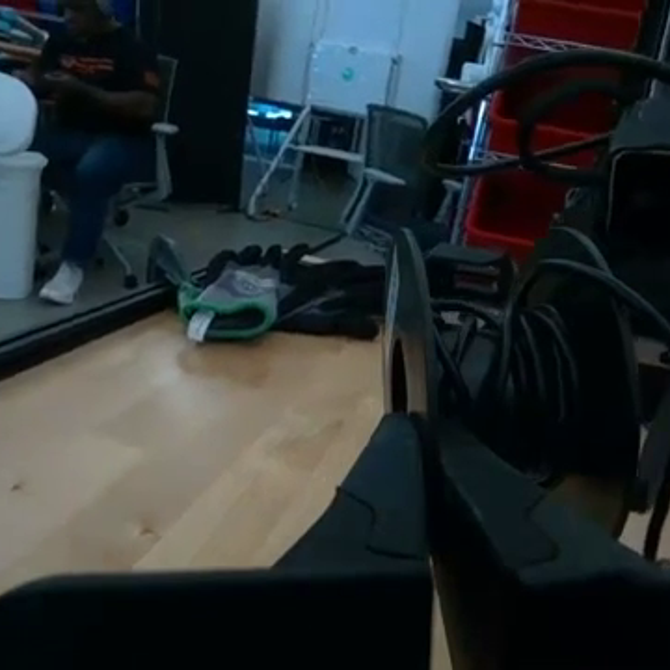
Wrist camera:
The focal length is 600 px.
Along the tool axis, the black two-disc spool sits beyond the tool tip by 0.7 inches.
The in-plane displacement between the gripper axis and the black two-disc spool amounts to 0.1 inches left and 0.5 inches up.
